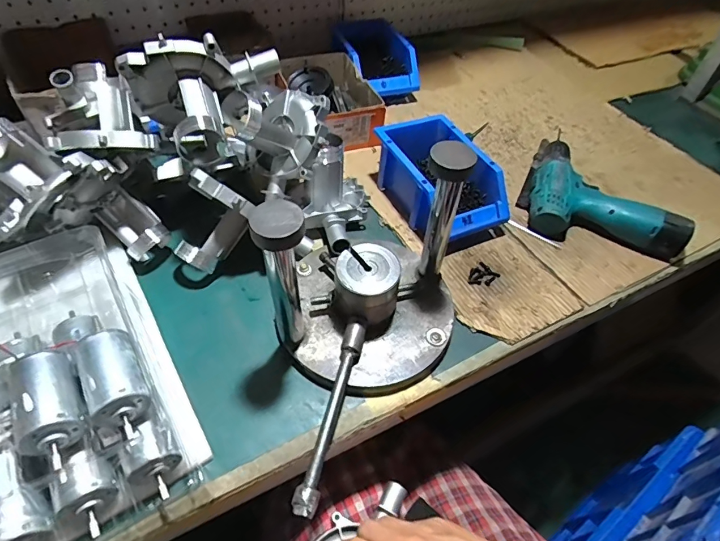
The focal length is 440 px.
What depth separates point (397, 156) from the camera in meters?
0.544

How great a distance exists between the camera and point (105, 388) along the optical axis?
1.089 feet

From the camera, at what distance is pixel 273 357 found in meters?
0.456

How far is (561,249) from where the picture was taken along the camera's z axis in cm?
55.1

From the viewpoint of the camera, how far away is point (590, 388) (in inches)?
48.14

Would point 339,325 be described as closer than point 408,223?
Yes

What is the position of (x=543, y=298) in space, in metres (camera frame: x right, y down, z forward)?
(0.214, 0.033, 0.508)

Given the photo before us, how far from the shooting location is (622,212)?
53.3 cm

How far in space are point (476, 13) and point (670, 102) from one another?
404 millimetres

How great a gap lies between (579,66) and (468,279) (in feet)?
1.630

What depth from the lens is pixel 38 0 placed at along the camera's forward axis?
0.626m

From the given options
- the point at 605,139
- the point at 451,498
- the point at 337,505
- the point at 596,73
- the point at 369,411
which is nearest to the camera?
the point at 369,411

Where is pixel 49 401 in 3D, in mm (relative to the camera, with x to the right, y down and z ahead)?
(-230, 97, 328)

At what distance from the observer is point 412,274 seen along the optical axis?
0.509 metres

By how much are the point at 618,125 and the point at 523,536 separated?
586mm

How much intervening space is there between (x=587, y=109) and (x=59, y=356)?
755 mm

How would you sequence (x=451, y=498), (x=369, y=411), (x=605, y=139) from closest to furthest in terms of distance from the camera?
(x=369, y=411), (x=451, y=498), (x=605, y=139)

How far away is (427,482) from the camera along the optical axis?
0.545m

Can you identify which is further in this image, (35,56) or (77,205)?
(35,56)

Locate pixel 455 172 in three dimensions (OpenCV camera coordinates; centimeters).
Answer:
(8.1, -8.4, 37.2)

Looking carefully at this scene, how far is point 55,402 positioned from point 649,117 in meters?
0.872

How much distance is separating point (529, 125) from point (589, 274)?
0.286m
